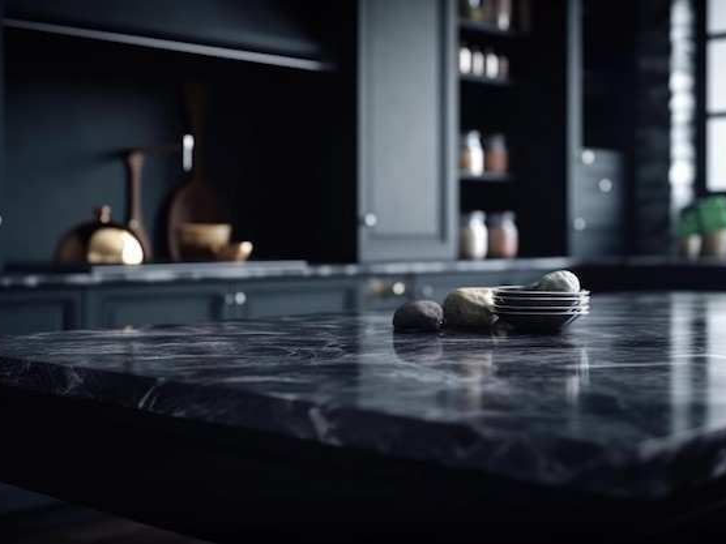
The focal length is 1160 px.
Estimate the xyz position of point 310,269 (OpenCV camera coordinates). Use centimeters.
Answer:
(-21, -1, 453)

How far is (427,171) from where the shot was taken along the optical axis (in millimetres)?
5282

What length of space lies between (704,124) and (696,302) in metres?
3.94

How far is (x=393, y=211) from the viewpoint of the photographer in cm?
512

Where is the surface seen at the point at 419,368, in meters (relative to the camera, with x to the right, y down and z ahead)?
(0.07, 0.11, 1.36)

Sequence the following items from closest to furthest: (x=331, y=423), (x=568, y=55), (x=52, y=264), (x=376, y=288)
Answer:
(x=331, y=423)
(x=52, y=264)
(x=376, y=288)
(x=568, y=55)

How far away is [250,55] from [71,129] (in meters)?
0.76

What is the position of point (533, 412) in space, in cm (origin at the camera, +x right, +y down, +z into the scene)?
(15, 12, 103)

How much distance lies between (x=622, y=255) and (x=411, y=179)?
1.72m

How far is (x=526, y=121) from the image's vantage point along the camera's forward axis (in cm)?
613

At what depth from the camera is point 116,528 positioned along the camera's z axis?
139 inches

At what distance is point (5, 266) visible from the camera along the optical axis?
4205 millimetres

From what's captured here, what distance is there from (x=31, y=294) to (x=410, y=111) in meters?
2.14

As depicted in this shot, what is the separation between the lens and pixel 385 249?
16.6ft

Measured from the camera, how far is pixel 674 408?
1.05 meters

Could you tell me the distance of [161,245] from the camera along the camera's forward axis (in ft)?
15.9

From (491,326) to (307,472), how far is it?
835 mm

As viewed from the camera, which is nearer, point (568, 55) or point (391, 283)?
point (391, 283)

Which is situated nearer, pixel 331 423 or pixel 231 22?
pixel 331 423

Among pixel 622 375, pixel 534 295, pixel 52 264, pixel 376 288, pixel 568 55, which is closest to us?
pixel 622 375

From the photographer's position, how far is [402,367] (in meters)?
1.37

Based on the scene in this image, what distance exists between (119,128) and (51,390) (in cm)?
346

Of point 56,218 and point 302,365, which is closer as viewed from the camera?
point 302,365
